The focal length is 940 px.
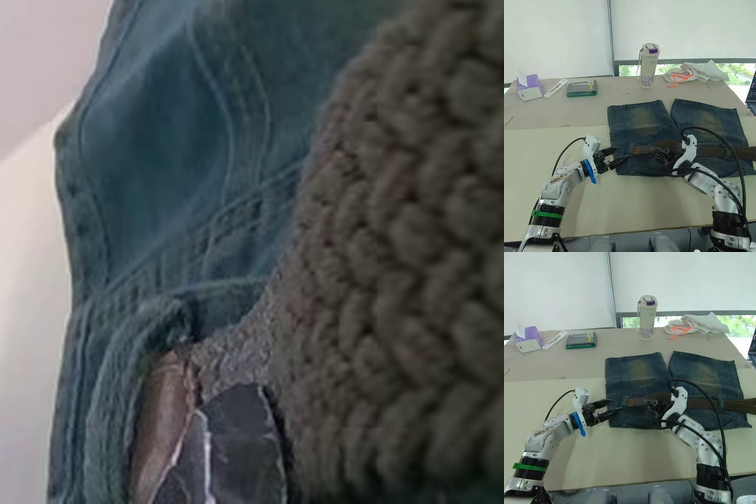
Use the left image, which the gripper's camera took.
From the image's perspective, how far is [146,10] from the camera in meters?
0.30

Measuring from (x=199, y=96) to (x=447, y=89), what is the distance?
18.1cm

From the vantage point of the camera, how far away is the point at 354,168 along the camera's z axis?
69 mm

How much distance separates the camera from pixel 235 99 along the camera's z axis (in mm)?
228

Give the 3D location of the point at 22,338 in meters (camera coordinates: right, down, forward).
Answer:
(-0.074, 0.028, 0.299)

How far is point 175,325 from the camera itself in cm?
20.1

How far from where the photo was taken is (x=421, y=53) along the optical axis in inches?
2.63

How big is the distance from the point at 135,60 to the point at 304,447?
0.22m

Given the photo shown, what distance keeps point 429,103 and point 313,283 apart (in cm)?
1.6

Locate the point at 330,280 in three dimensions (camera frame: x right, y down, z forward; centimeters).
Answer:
(0.6, 0.2, 7.0)

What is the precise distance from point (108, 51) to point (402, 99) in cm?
24.9

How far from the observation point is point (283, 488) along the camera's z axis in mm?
70

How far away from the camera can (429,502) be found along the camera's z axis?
7.2 cm

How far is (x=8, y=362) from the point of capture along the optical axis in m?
0.30

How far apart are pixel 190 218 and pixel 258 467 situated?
0.16 metres

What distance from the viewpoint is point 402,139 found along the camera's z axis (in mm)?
66

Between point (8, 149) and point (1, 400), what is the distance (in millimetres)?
125

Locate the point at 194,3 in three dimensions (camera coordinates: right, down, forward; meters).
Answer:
(-0.016, -0.067, 0.258)
